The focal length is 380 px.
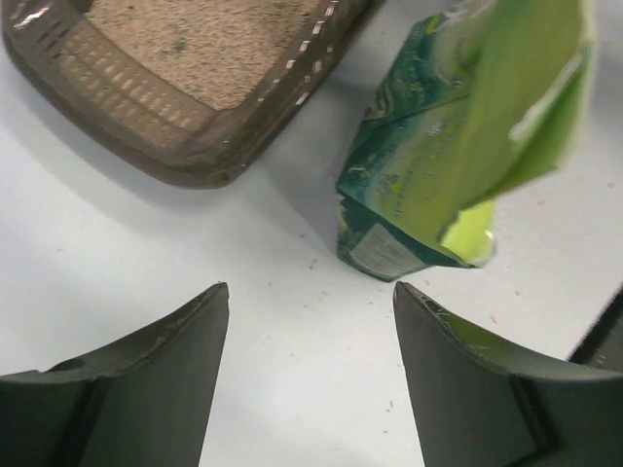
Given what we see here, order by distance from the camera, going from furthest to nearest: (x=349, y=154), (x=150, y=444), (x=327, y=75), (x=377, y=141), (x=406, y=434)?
(x=406, y=434) → (x=327, y=75) → (x=349, y=154) → (x=377, y=141) → (x=150, y=444)

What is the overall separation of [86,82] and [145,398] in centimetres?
31.7

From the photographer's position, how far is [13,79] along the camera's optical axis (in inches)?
15.06

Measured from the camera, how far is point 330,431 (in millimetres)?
363

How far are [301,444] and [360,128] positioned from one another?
29.9 centimetres

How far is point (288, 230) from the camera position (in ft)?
1.23

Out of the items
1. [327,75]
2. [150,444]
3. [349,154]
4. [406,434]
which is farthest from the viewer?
[406,434]

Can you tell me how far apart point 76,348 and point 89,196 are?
0.15m

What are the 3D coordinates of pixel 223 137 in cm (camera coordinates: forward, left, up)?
(29.0, 7.1, 7.6)

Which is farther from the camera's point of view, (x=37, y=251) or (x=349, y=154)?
(x=37, y=251)

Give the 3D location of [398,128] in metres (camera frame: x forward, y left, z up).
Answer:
(0.251, -0.055, 0.072)

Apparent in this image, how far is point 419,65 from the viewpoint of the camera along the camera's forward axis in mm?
249

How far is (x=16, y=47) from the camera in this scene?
30.6 cm

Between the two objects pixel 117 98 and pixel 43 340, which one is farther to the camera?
pixel 43 340

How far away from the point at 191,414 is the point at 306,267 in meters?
0.27

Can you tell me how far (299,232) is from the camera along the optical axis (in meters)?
0.37

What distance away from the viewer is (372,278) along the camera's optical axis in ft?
1.22

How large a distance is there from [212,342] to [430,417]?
7.2cm

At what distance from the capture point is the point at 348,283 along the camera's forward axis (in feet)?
1.22

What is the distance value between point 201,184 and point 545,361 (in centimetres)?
27.7

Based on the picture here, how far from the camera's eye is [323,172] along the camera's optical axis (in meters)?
0.38

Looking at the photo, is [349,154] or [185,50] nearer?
[349,154]

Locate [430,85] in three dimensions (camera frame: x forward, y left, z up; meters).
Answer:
(0.236, -0.073, 0.096)
